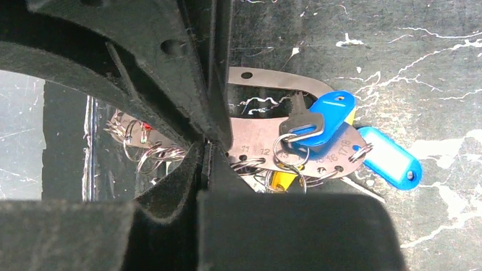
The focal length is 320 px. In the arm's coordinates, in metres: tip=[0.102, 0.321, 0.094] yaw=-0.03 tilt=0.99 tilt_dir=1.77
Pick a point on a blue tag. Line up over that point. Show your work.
Blue tag: pixel (391, 161)
Going straight down, the gripper lands at: (246, 144)
Error right in the picture ~ 0.090 m
Error up in the picture ~ -0.009 m
Picture right, in the arm's axes = (cos(yaw), sin(yaw)) = (cos(-0.03), sin(-0.03)) = (1.000, -0.030)
Picture up, in the arm's axes = (-sin(yaw), cos(yaw)) = (0.030, 1.000)
Move = error right * picture right + error up * picture up = 0.090 * (1.000, -0.030) + (-0.009) * (0.030, 1.000) = (0.090, -0.012) m
Target = tip + move = (0.102, 0.321) + (0.090, -0.012) = (0.192, 0.309) m
Length of the move = sqrt(0.090**2 + (-0.012)**2) = 0.091 m
Lined up before moving (within 0.02 m)? 0.091 >= 0.02, so no
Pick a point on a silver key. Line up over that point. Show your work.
Silver key: pixel (303, 119)
Going straight down, the gripper lands at: (246, 144)
Error right in the picture ~ 0.044 m
Error up in the picture ~ 0.015 m
Picture right, in the arm's axes = (cos(yaw), sin(yaw)) = (cos(-0.03), sin(-0.03)) = (1.000, -0.030)
Picture up, in the arm's axes = (-sin(yaw), cos(yaw)) = (0.030, 1.000)
Move = error right * picture right + error up * picture up = 0.044 * (1.000, -0.030) + 0.015 * (0.030, 1.000) = (0.044, 0.014) m
Target = tip + move = (0.102, 0.321) + (0.044, 0.014) = (0.146, 0.335) m
Length of the move = sqrt(0.044**2 + 0.014**2) = 0.046 m
Lined up before moving (within 0.02 m)? 0.046 >= 0.02, so no
